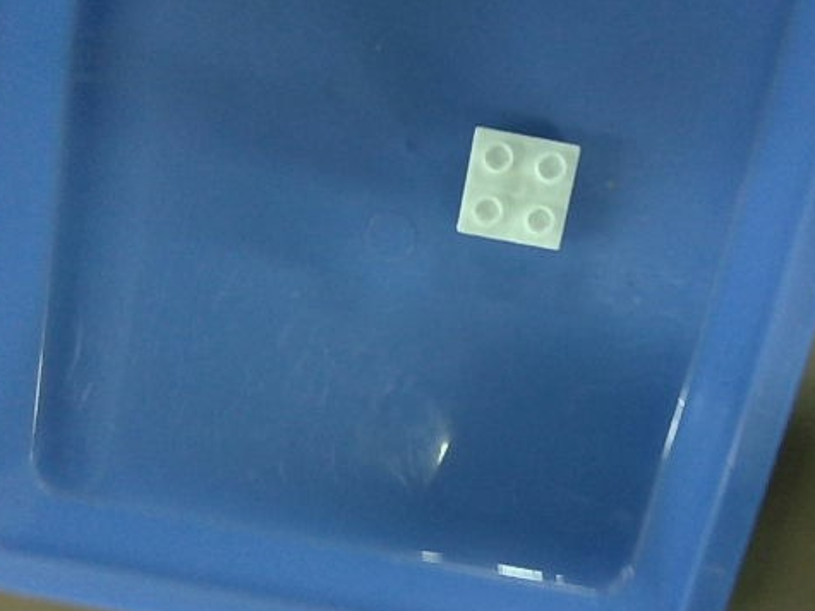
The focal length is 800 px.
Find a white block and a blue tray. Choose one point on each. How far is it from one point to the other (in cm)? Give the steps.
White block: pixel (519, 179), depth ≈ 24.5 cm
Blue tray: pixel (234, 385), depth ≈ 27.8 cm
Gap in the image plane ≈ 11.7 cm
Depth gap = 27.8 − 24.5 = 3.3 cm
Total distance = √(gap in the image plane² + depth gap²) = √(11.7² + 3.3²) = 12.2 cm
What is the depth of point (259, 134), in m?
0.26
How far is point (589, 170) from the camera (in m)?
0.26
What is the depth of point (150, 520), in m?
0.28
